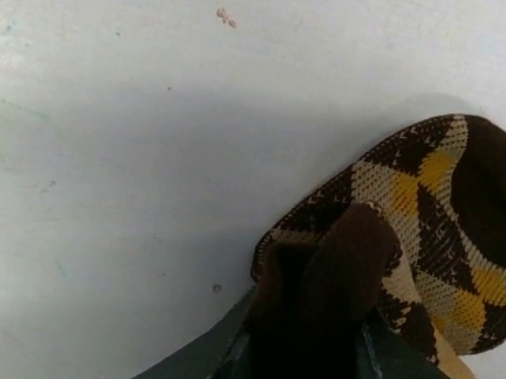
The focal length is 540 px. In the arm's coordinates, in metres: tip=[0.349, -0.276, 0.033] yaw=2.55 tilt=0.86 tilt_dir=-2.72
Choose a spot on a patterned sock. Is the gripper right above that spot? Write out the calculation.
Patterned sock: pixel (442, 233)
Spot straight below the gripper: (278, 283)
Gap right in the image ≈ 0.049 m
Gap up in the image ≈ 0.015 m
Image right, in the arm's axes = (cos(yaw), sin(yaw)) = (cos(2.55), sin(2.55)) = (-0.830, 0.558)
Image up, in the arm's axes = (-sin(yaw), cos(yaw)) = (-0.558, -0.830)
Move = gap right × image right + gap up × image up = 0.049 × (-0.830, 0.558) + 0.015 × (-0.558, -0.830) = (-0.049, 0.015) m
Goal = tip + move = (0.349, -0.276) + (-0.049, 0.015) = (0.300, -0.261) m
Distance to move = √((-0.049)² + 0.015²) = 0.051 m
Lined up (within 0.02 m)? 0.051 ≥ 0.02, so no
